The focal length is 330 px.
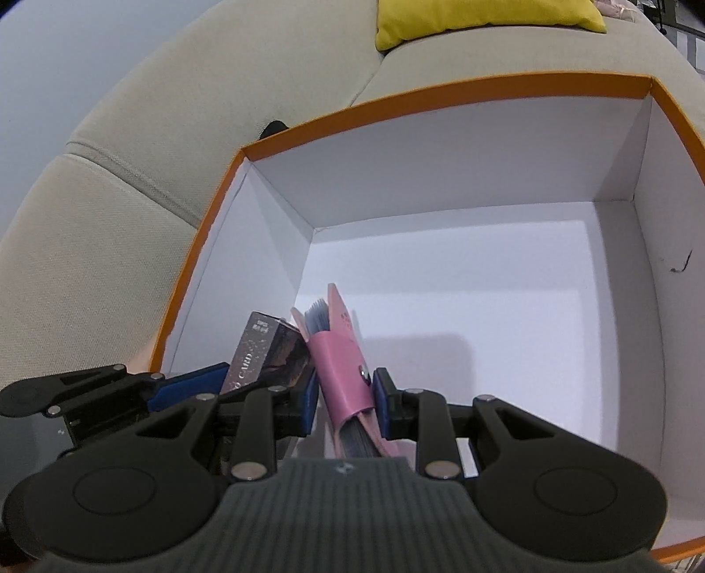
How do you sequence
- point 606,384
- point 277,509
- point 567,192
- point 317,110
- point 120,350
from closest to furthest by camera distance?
point 277,509 < point 606,384 < point 567,192 < point 120,350 < point 317,110

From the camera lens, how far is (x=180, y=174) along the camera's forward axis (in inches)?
11.76

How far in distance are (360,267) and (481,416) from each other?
18.8cm

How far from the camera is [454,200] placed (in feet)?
0.730

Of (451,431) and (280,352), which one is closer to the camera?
(451,431)

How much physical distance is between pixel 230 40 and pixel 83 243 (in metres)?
0.319

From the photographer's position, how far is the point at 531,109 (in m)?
0.133

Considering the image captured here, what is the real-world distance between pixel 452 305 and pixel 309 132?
0.144m

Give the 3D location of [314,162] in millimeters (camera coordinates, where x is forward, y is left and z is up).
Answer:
(207, 24, 93)

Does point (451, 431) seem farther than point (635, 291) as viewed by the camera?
No

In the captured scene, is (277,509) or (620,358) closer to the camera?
(277,509)

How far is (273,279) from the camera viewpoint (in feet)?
0.798

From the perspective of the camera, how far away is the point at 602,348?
0.506 ft

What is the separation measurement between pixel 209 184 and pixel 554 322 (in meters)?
0.342

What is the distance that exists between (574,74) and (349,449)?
0.198 meters

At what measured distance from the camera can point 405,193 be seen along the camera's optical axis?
0.743ft

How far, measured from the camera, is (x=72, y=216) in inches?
9.08

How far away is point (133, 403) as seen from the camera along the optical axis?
12.4 cm

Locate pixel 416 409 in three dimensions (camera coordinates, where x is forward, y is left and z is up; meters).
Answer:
(0.097, -0.020, -0.033)

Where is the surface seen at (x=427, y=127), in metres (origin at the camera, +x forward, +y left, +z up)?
(0.164, -0.043, 0.098)

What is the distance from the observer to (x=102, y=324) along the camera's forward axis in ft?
0.820

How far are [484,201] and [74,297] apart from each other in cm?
36.3

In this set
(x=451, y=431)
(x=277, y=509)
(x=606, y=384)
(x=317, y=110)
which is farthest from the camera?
(x=317, y=110)
